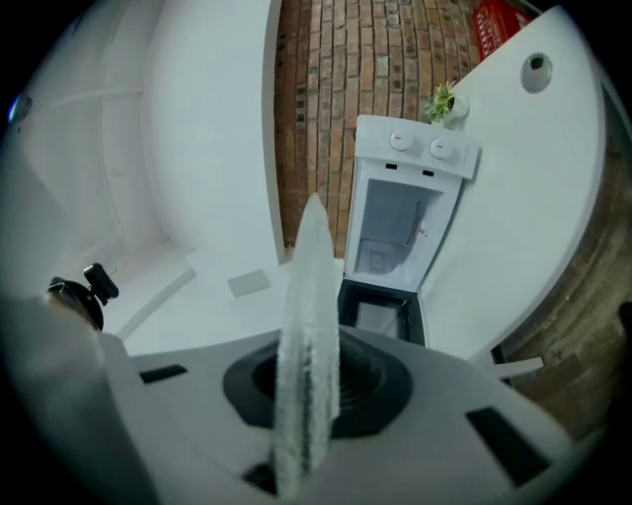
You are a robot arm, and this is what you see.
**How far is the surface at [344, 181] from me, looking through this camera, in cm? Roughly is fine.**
65

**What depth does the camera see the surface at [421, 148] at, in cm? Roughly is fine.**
21

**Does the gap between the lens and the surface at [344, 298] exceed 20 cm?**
Yes

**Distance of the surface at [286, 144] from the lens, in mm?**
629

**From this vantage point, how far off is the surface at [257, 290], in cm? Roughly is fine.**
88

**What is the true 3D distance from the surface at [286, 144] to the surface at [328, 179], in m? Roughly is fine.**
0.27

